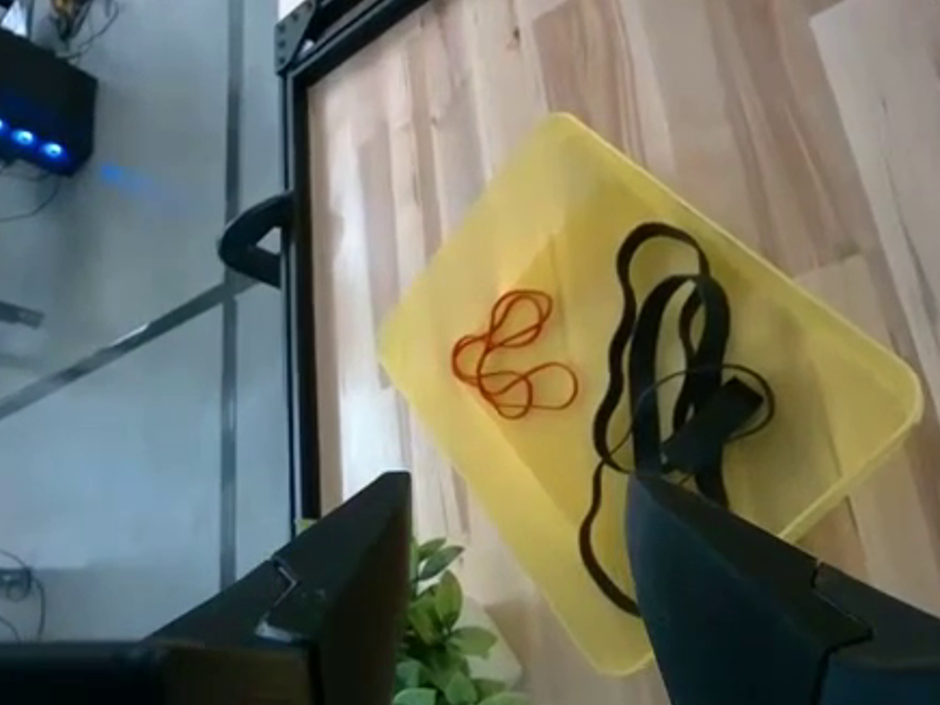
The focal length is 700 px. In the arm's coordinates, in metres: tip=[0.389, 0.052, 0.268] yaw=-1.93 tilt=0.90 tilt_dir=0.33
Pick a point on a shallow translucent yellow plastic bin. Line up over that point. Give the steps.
Shallow translucent yellow plastic bin: at (565, 199)
Spot straight below the gripper: (872, 570)
Offset right in the image ≈ -0.133 m
Offset up in the image ≈ 0.229 m
Image right, in the arm's axes = (cos(yaw), sin(yaw)) = (cos(-1.93), sin(-1.93)) = (-0.352, -0.936)
Image up, in the arm's axes = (-sin(yaw), cos(yaw)) = (0.936, -0.352)
Move = offset right × image right + offset up × image up = -0.133 × (-0.352, -0.936) + 0.229 × (0.936, -0.352) = (0.261, 0.044) m
Target = tip + move = (0.389, 0.052) + (0.261, 0.044) = (0.650, 0.096) m
Length of the move = √(0.261² + 0.044²) = 0.265 m
Lined up already (within 0.02 m)? 0.265 ≥ 0.02, so no
